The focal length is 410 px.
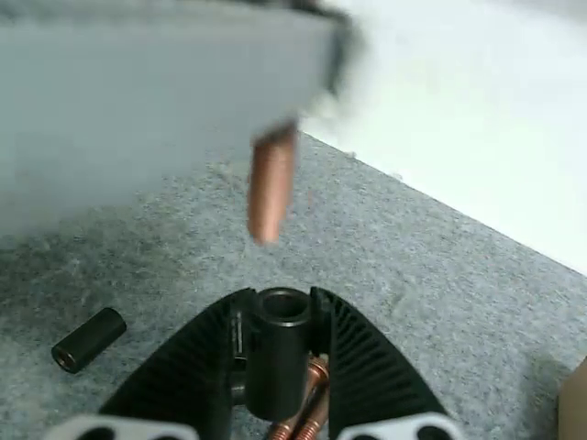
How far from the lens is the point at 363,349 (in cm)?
9.9

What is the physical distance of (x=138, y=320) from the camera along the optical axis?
9.77 inches

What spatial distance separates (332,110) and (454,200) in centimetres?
18.0

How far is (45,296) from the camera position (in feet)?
0.809

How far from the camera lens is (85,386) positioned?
0.210 metres

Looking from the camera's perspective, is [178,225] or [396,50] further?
[396,50]

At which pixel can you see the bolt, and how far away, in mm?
(272, 188), 96 mm

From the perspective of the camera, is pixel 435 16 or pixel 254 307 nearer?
pixel 254 307

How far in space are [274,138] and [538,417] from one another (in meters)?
0.270

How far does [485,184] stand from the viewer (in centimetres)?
44.1

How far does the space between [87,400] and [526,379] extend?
10.70 inches

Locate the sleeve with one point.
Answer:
[277, 344]

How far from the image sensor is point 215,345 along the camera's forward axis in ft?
0.321

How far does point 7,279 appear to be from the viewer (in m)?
0.250

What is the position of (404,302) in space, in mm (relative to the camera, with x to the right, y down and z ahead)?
(78, 63, 318)

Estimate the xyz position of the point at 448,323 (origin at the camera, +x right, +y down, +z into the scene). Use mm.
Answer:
(109, 77, 311)

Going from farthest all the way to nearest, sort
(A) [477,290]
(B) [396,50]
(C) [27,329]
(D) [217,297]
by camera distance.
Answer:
(B) [396,50]
(A) [477,290]
(D) [217,297]
(C) [27,329]

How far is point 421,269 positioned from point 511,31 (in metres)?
0.234

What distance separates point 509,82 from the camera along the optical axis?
396 millimetres

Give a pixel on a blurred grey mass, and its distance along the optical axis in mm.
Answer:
(166, 82), 46 mm
